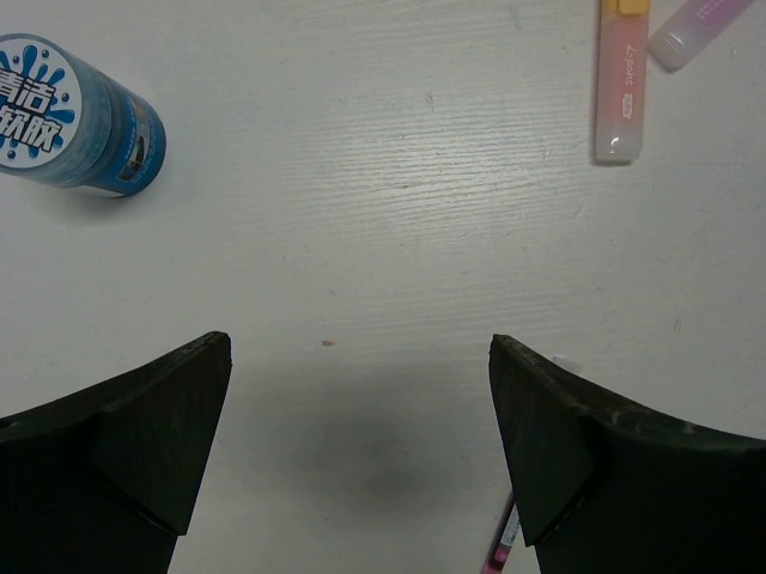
What's the distance from the claw tips to the round blue can?

16.7 centimetres

Teleop check — nudging the hand 30 centimetres forward, would it still be short of the highlighter at <620, 96>? Answer yes or no.

no

